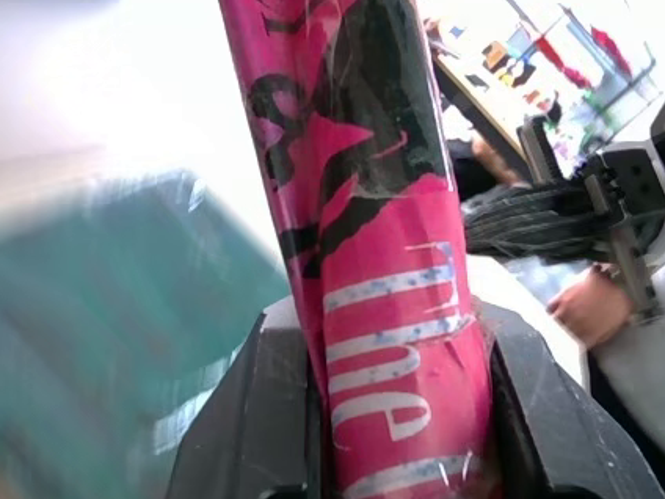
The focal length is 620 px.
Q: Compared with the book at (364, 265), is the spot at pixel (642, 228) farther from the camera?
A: yes
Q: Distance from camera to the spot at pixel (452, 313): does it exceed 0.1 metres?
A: no
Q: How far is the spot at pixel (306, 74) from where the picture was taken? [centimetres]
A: Around 6.9 centimetres.
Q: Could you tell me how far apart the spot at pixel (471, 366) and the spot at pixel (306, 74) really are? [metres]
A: Somewhere around 0.036 metres.
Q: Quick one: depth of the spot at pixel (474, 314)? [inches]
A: Roughly 2.6 inches from the viewpoint.
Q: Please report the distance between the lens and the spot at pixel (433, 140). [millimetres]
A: 66 millimetres, roughly.
